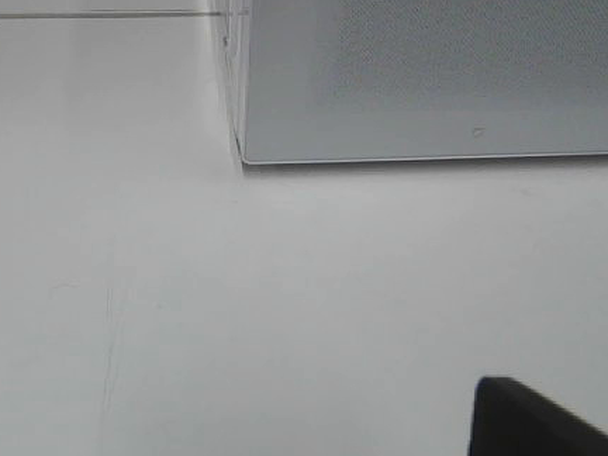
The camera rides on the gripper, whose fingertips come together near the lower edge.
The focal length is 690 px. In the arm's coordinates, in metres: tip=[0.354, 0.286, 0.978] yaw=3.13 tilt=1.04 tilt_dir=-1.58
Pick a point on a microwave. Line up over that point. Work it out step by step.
Microwave: at (359, 61)
Where the gripper would land: below the picture
Offset right in the picture: about 0.094 m
Offset up in the picture: about 0.344 m
Picture right, in the arm's axes = (cos(yaw), sin(yaw)) = (cos(3.13), sin(3.13)) = (-1.000, 0.012)
Picture up, in the arm's axes = (-sin(yaw), cos(yaw)) = (-0.012, -1.000)
Move = offset right * picture right + offset up * picture up = 0.094 * (-1.000, 0.012) + 0.344 * (-0.012, -1.000) = (-0.098, -0.343) m
New position = tip + move = (0.354, 0.286) + (-0.098, -0.343) = (0.256, -0.057) m
Distance to move = sqrt((-0.098)^2 + (-0.343)^2) = 0.357 m
Lined up already (within 0.02 m)? 0.357 >= 0.02, so no
